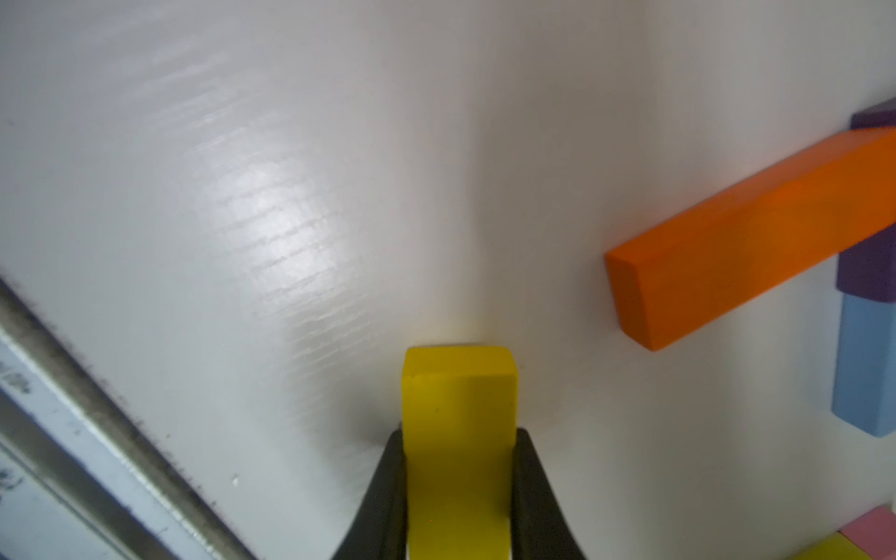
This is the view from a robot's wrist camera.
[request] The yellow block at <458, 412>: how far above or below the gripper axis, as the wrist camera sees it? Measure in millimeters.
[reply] 25 mm up
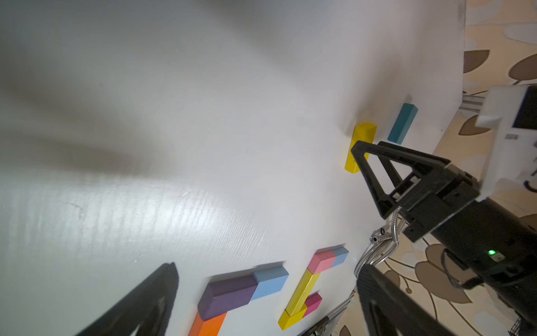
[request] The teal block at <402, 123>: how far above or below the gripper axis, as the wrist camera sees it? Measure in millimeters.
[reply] 10 mm up
